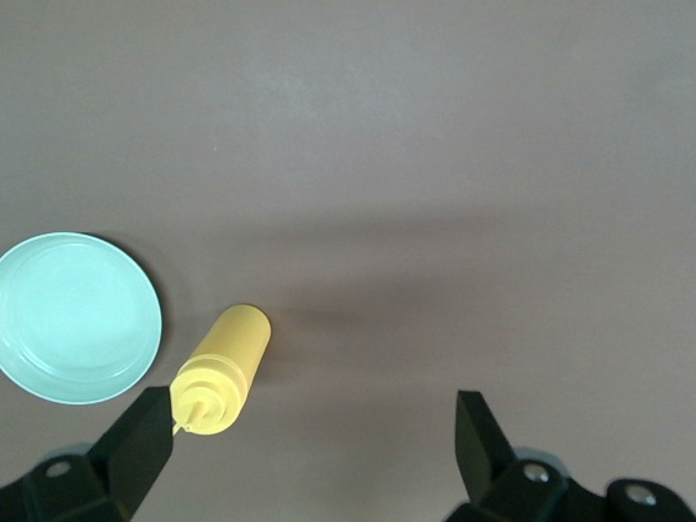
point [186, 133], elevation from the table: 0.0 cm
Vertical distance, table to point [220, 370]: 16.3 cm
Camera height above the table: 54.2 cm
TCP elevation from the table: 38.8 cm
